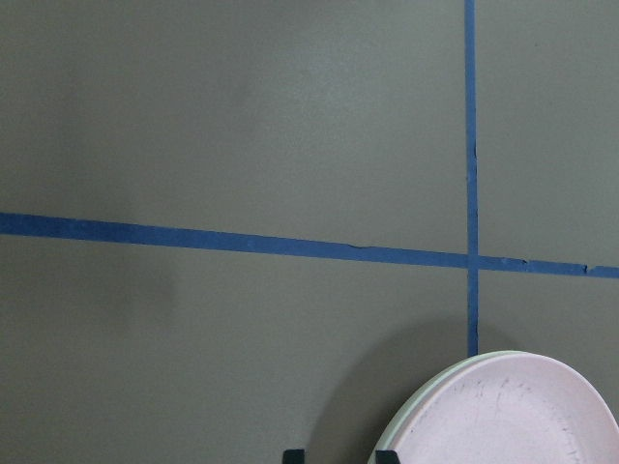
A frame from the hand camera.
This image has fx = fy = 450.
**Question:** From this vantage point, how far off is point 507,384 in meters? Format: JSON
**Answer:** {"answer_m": 0.298}

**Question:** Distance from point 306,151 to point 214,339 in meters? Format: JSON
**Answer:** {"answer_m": 0.123}

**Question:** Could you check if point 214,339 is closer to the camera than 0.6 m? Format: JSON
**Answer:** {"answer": true}

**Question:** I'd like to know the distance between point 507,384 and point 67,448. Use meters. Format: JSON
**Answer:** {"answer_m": 0.260}

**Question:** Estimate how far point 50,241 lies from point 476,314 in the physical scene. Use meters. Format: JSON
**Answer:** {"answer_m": 0.270}

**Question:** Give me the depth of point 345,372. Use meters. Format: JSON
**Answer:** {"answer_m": 0.273}

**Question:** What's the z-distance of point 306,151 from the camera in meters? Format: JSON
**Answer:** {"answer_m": 0.275}

